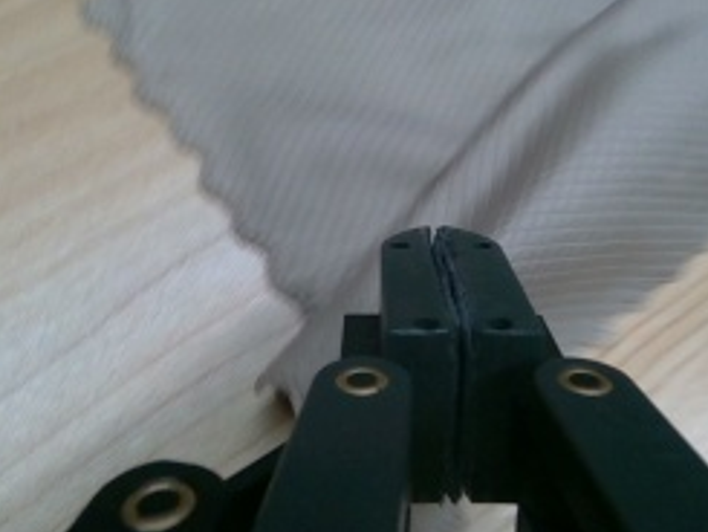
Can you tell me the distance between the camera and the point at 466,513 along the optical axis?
107 millimetres

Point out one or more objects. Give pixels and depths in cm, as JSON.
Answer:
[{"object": "fabric", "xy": [512, 117], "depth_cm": 14.9}]

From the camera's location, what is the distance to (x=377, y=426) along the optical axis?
6.5 centimetres

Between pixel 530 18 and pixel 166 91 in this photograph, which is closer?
pixel 166 91

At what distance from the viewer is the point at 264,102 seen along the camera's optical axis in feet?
0.496

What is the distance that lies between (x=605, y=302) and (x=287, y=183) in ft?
0.242

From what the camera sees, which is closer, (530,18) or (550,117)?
(550,117)

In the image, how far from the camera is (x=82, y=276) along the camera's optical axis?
5.03 inches

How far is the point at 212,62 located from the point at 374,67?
41mm

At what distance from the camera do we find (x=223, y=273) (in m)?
0.132

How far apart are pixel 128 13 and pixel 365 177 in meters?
0.074

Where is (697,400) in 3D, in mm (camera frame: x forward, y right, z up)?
(134, 75, -29)

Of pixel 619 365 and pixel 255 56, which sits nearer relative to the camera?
pixel 619 365

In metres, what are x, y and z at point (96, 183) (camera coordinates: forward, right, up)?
(0.136, -0.055, 0.018)

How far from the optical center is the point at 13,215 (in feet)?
0.430

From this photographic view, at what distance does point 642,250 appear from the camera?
5.47 inches

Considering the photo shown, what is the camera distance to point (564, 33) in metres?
0.175

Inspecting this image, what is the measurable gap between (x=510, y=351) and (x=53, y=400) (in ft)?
0.283
